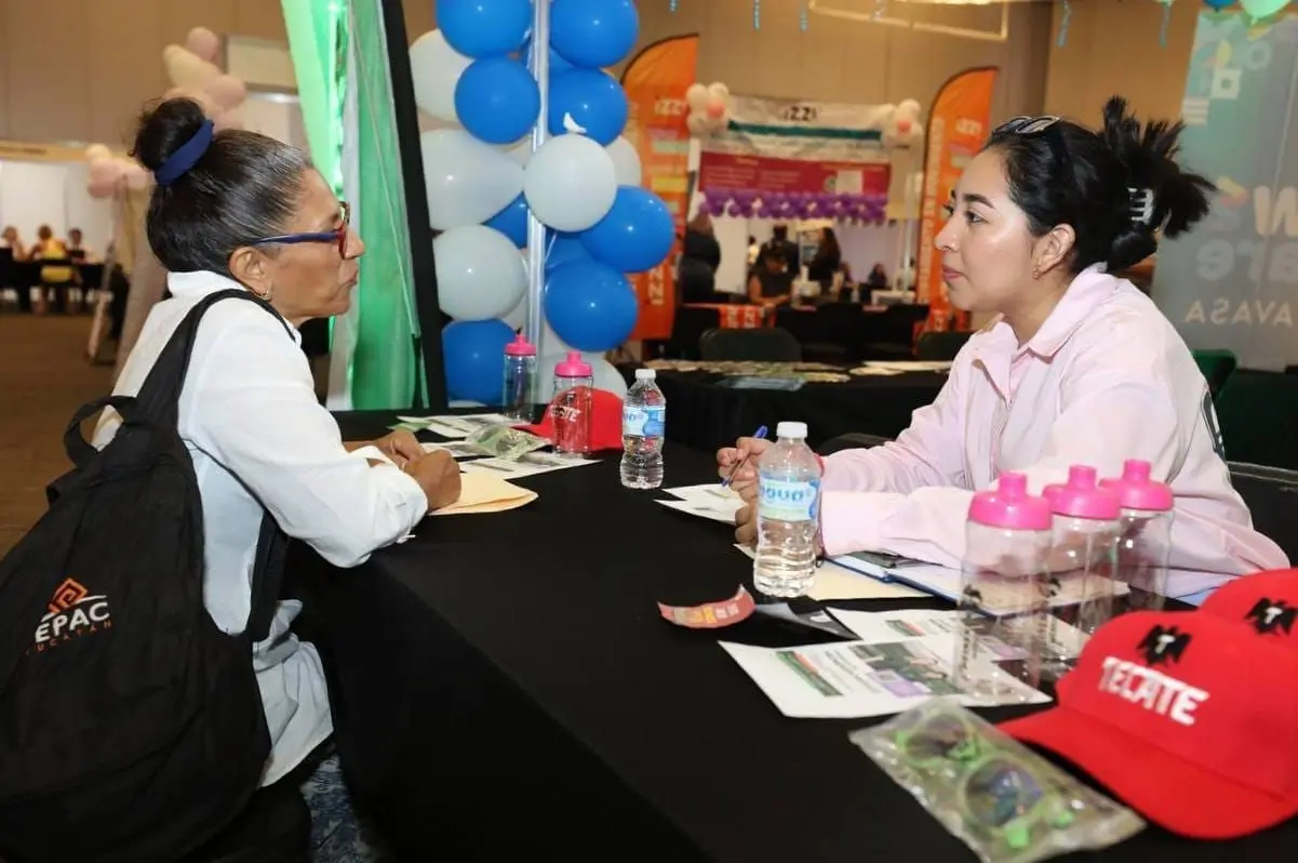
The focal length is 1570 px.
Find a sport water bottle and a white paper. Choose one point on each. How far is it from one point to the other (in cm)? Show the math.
Sport water bottle: at (1003, 592), depth ~ 144.1 cm
White paper: at (858, 677), depth ~ 134.8 cm
Offset across the image ~ 15.9 cm
Depth offset = 144.1 - 134.8 = 9.3 cm
Distance = sqrt(offset across the image**2 + depth offset**2) = sqrt(15.9**2 + 9.3**2) = 18.4 cm
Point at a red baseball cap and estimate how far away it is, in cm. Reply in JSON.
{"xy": [598, 421], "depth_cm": 219.1}
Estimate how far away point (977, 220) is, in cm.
172.0
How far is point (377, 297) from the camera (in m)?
2.998
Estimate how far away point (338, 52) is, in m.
2.804
